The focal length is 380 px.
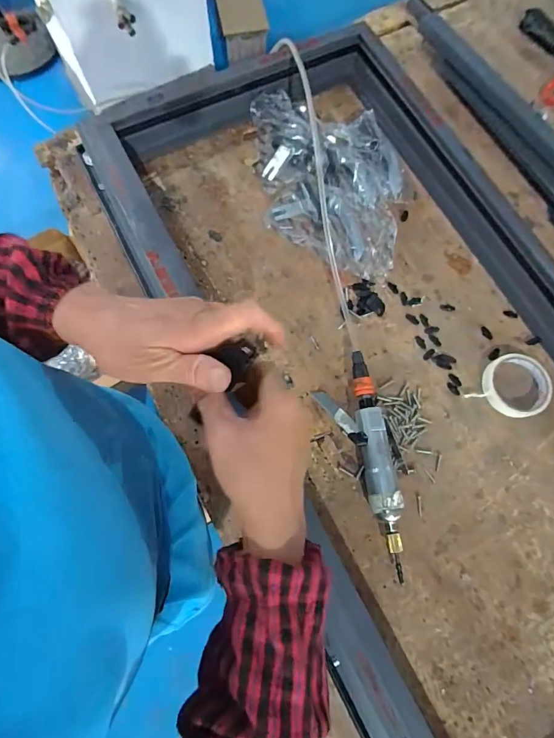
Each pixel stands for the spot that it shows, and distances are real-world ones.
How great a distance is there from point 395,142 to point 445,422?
1.635 feet

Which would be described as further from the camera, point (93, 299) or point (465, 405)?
point (465, 405)

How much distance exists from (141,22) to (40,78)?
2.316 ft

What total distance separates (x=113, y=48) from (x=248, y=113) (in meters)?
1.10

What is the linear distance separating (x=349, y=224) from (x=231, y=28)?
149.0cm

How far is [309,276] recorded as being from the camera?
0.61 m

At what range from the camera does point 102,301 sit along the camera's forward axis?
284 millimetres

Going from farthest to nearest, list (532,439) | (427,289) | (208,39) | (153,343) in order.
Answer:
(208,39), (427,289), (532,439), (153,343)

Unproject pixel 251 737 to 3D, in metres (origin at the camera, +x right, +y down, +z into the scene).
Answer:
(-0.015, 0.207, 0.209)

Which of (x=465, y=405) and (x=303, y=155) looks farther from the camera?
(x=303, y=155)

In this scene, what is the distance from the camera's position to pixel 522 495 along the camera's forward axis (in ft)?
1.70

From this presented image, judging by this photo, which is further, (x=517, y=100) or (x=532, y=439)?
(x=517, y=100)

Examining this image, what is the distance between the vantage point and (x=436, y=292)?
0.60 meters

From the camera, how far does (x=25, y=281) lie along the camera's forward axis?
0.27 metres

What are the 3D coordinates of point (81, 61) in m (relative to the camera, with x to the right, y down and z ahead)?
(-0.698, -1.095, 1.386)

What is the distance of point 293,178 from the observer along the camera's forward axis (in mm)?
628

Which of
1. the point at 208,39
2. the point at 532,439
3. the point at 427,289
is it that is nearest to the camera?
the point at 532,439

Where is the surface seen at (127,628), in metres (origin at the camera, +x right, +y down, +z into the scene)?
(-0.075, 0.130, 0.188)

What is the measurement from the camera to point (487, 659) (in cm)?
46.0

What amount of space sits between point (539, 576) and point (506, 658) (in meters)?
0.11

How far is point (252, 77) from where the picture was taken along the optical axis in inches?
25.84

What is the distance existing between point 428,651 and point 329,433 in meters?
0.29

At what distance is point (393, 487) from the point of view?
1.561 ft
